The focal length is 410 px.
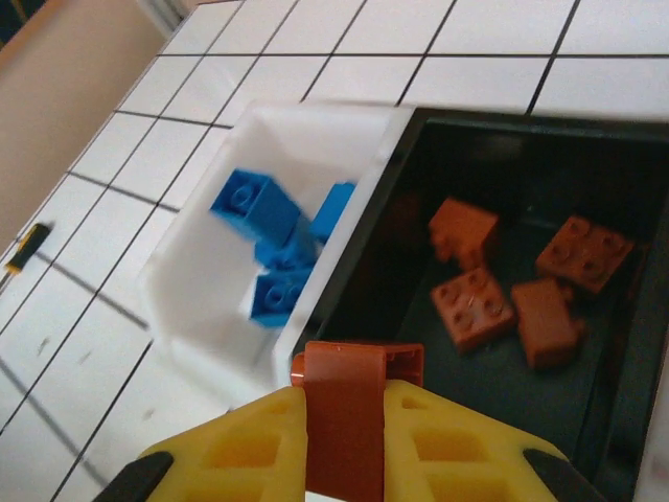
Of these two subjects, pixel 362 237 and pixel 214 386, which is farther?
pixel 214 386

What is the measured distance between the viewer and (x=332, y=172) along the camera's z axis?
29.2 cm

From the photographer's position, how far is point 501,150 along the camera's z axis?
19.6 centimetres

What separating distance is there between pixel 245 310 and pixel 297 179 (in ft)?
0.346

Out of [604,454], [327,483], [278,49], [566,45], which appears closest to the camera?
[327,483]

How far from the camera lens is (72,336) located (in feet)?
1.198

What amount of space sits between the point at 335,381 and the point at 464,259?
0.162 metres

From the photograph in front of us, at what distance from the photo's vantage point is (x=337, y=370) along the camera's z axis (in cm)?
8.4

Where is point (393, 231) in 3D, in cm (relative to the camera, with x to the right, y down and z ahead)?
(2.9, -1.2, 20.4)

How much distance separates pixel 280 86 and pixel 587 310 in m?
0.336

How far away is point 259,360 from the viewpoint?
0.273 meters

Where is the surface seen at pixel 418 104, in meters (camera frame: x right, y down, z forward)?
(0.066, -0.118, 0.322)

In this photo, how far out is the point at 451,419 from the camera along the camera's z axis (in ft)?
0.235

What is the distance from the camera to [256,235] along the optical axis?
0.245 meters

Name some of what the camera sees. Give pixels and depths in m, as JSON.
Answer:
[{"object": "orange-brown brick", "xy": [354, 383], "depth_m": 0.082}, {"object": "black tray", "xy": [503, 167], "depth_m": 0.207}]

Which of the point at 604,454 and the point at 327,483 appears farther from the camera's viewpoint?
the point at 604,454

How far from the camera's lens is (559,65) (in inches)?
11.21

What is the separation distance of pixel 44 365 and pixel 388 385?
1.282ft
